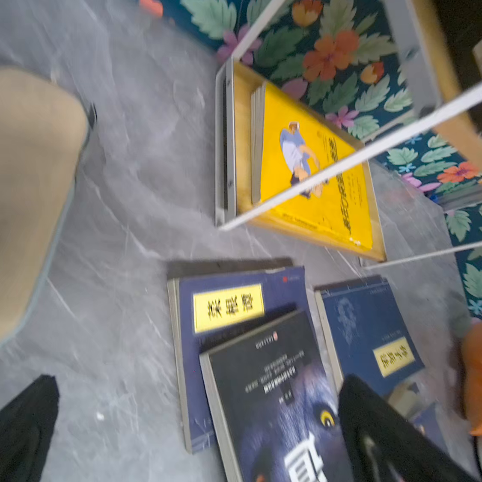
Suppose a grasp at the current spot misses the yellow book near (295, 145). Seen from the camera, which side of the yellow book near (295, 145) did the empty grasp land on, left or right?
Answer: Left.
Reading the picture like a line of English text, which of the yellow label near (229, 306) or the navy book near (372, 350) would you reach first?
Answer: The yellow label.
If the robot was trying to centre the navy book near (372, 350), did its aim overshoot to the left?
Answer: Yes.
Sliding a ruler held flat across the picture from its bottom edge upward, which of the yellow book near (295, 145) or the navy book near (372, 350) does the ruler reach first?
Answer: The navy book.
